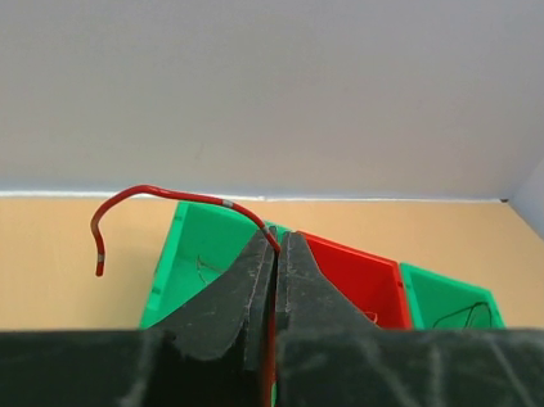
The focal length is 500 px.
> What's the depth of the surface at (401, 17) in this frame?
55.8 centimeters
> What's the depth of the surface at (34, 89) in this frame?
46.6 centimeters
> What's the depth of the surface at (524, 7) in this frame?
61.5 centimeters
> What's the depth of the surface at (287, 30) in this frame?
51.6 centimeters
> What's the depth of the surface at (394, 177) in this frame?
77.1 centimeters
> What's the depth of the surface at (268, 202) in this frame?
67.2 centimeters
